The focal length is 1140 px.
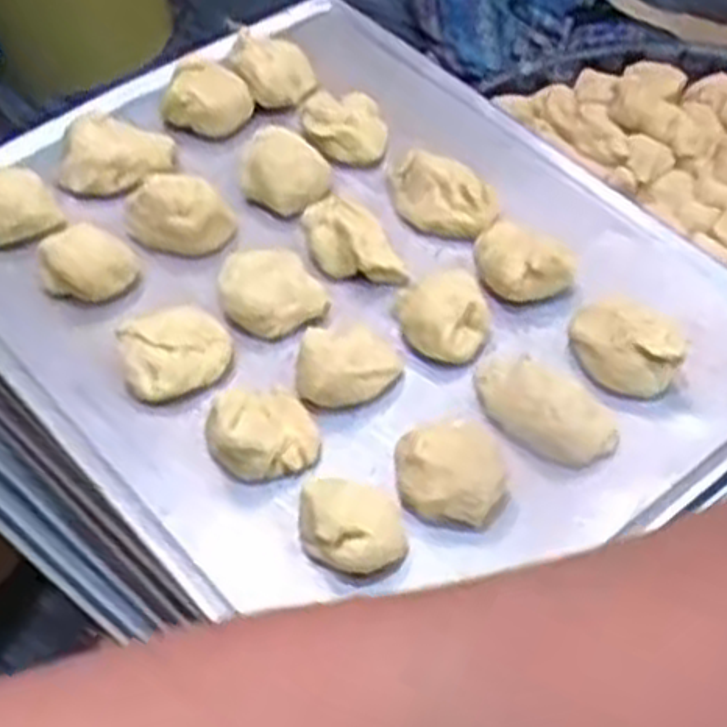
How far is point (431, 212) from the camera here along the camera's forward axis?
673mm

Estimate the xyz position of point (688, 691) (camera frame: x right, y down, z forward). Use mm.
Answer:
(63, 64, 210)

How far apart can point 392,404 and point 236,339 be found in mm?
98

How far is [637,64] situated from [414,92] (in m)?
0.570

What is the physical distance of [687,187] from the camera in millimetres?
1163

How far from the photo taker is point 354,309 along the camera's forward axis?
638 mm

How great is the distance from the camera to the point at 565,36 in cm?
151.0

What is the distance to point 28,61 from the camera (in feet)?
4.957

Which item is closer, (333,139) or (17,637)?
(333,139)

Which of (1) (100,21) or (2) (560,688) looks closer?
(2) (560,688)

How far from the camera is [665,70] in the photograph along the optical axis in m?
1.229

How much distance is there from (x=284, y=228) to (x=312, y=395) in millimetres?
136

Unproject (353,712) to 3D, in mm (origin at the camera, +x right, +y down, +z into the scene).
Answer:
(-2, 74, 238)

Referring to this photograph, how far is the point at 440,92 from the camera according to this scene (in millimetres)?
756

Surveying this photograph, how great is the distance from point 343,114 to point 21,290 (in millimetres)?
214

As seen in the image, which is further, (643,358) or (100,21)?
(100,21)

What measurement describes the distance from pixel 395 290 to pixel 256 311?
0.076 m

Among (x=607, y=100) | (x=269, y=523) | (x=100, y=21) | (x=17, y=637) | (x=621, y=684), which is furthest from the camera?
(x=100, y=21)

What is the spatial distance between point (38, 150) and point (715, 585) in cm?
64.2

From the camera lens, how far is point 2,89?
1.513 metres

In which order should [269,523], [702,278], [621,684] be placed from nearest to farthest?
1. [621,684]
2. [269,523]
3. [702,278]

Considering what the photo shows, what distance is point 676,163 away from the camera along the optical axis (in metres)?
1.157

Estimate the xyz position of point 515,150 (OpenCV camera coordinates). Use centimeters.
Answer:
(9.5, -13.0, 71.1)
